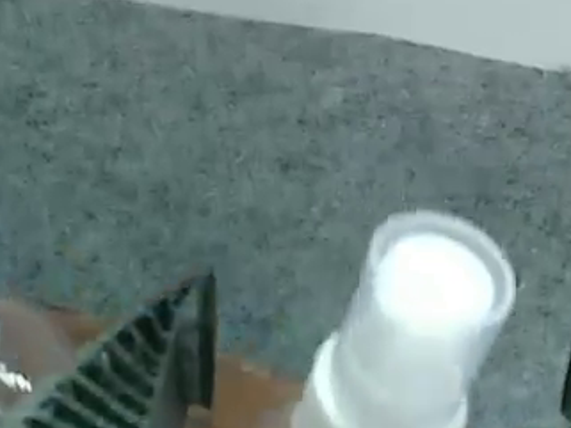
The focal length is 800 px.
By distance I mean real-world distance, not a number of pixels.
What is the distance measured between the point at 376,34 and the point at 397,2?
19mm

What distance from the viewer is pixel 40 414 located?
0.287 feet

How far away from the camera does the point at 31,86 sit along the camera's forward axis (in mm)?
307

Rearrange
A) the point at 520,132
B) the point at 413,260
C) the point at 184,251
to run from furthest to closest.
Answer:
1. the point at 520,132
2. the point at 184,251
3. the point at 413,260

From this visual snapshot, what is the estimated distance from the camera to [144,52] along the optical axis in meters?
0.317

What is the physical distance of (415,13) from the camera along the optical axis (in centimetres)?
30.4

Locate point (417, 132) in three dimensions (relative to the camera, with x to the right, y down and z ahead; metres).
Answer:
(0.048, -0.030, 0.290)

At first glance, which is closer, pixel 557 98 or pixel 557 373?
pixel 557 373

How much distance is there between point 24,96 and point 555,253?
0.659 feet

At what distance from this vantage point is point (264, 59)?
31.3cm

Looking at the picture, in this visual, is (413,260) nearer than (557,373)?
Yes

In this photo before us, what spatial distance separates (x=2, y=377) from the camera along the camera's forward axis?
0.140 m

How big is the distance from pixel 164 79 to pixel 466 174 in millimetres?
121

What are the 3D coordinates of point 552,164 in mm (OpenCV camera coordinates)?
(94, -18, 283)

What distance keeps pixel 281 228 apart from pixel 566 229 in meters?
0.095

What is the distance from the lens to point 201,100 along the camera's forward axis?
302 mm

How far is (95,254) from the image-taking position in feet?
0.875

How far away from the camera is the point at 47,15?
0.330m

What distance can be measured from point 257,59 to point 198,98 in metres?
0.030

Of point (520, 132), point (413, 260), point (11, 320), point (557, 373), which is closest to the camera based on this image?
point (413, 260)

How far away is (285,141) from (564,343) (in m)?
0.115

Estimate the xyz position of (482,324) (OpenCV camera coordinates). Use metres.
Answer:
(0.023, 0.013, 0.095)

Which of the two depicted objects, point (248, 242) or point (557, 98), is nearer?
point (248, 242)
